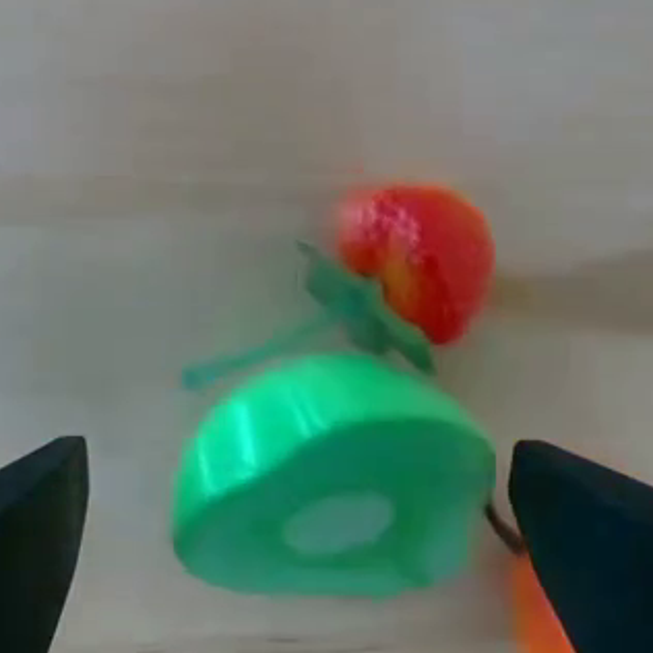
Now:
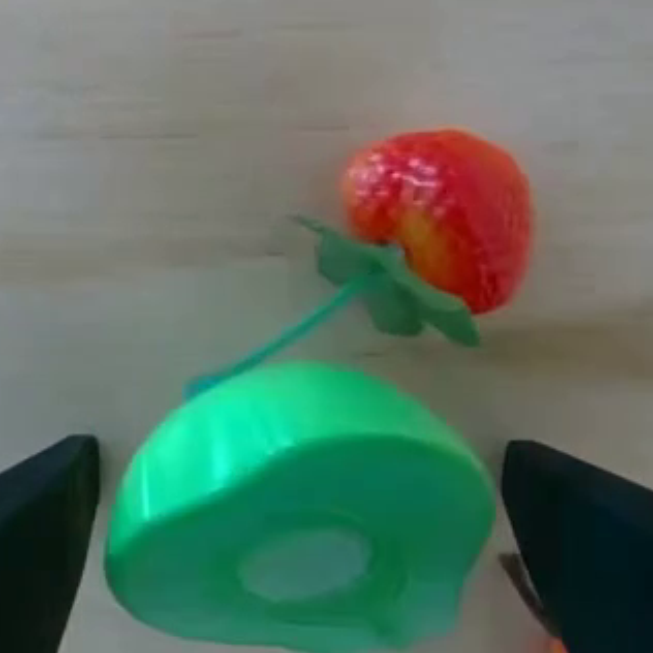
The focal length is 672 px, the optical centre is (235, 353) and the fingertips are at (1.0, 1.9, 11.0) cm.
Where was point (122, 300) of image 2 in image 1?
[127, 246]
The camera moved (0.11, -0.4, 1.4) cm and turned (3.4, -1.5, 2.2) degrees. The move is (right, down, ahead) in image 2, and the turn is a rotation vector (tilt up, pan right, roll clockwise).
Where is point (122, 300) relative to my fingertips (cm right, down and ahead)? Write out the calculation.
Match in image 1: (127, 246)
Lens distortion: small
Corrected for the turn = (127, 246) rotated by (-3.4, 1.5, -2.2) degrees = (142, 291)
Parallax in x = 142 − 122 = 20 px
Pixels from centre = 142 − 235 = -93 px
Depth = (focal length × move right − pixels from centre × move ahead) / parallax = (672 × 0.11 − (-93) × 1.4) / 20 = (73.92 − (-130.2)) / 20 = 204.12 / 20 = 10.2 cm
Right of the camera = (x − centre x) × depth / focal length = (122 − 235) × 10.2 / 672 = -1.7 cm
Down from the camera = (y − centre y) × depth / focal length = (300 − 353) × 10.2 / 672 = -0.8 cm
Offset = (right, down, depth) − fingertips = (-1.7, -0.8, 10.2) − (1.0, 1.9, 11.0) = (-2.7, -2.7, -0.8) cm
Would closing now pinch that exact spot? no
